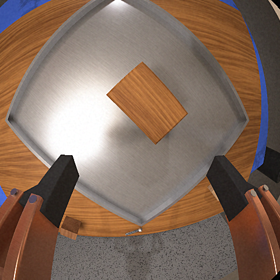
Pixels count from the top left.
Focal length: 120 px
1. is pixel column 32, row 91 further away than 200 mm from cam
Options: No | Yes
No
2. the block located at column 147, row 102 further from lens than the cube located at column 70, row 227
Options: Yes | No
No
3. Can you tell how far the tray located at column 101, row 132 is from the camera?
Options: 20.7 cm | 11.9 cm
11.9 cm
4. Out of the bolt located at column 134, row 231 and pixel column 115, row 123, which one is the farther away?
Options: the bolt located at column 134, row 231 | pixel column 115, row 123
the bolt located at column 134, row 231
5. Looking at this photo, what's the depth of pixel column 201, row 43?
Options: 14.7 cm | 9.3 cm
9.3 cm
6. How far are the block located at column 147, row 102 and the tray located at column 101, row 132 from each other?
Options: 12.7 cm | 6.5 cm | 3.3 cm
6.5 cm
